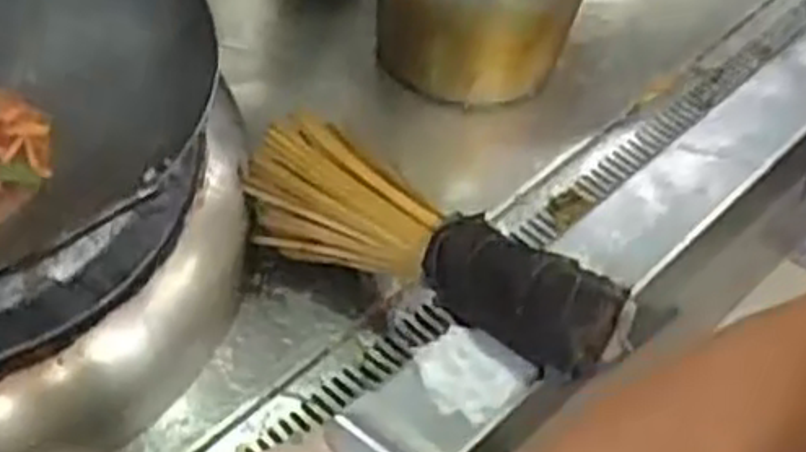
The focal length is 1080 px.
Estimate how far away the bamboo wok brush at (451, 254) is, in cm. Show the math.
Edge pixels: (249, 159), (612, 342)
True span across the line of sight ≈ 31.3 cm
Apparent span = √((612 − 249)² + (342 − 159)²) = 407 px
Distance from the camera = focal length × true span / apparent span = 1080 × 31.3 / 407 = 83.1 cm
